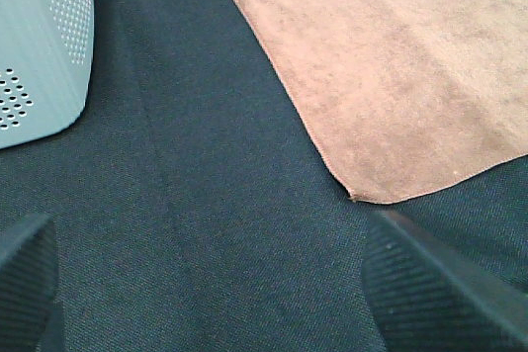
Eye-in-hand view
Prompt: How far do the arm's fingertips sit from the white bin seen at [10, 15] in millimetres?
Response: 298

